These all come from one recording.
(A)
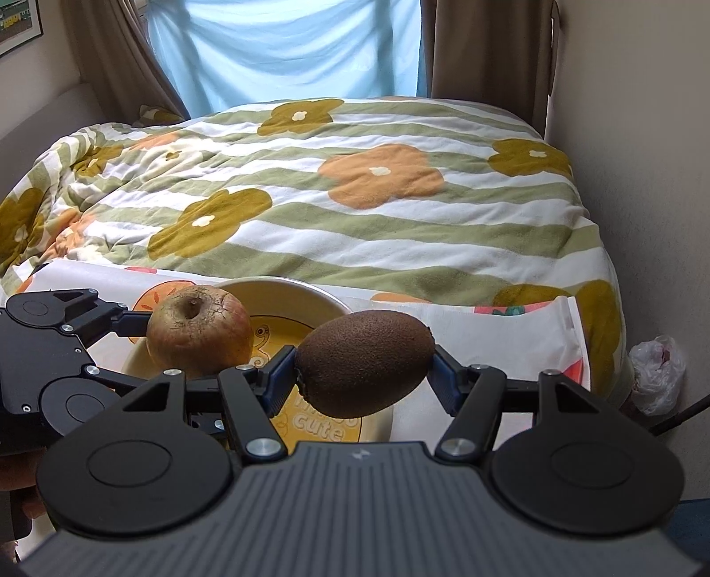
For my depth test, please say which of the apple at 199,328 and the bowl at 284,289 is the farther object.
The bowl.
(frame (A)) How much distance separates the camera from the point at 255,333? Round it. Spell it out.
Twenty-five centimetres.
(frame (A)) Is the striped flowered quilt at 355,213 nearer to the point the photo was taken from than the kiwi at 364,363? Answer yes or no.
No.
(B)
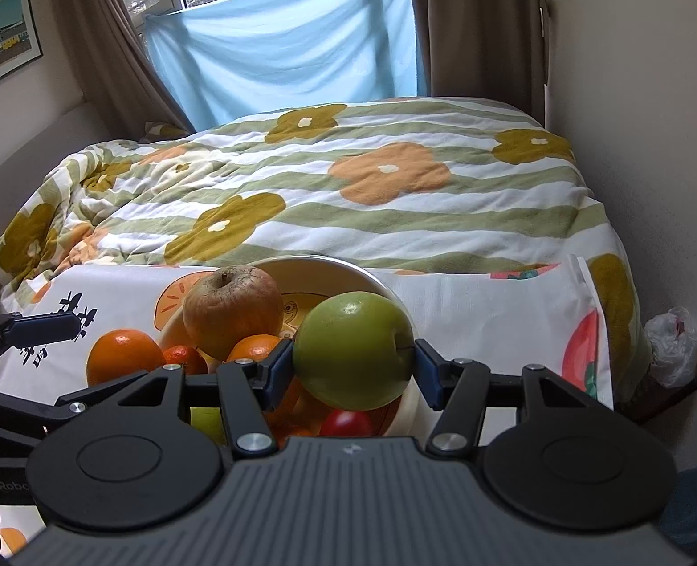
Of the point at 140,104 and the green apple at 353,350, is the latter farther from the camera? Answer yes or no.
No.
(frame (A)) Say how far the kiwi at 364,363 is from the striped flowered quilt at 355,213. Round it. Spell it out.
Fifty-four centimetres.
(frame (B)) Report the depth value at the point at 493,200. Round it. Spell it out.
Sixty centimetres.
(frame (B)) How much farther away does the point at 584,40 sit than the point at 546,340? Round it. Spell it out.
Thirty-six centimetres.
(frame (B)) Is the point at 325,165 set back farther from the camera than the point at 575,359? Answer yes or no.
Yes.
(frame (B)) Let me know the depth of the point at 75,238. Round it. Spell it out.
Eighty-three centimetres.
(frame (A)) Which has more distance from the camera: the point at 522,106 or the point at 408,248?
The point at 522,106.
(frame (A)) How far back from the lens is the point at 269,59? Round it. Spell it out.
One hundred twenty-two centimetres.
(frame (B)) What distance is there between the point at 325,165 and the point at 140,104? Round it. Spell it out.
One hundred thirty-five centimetres.
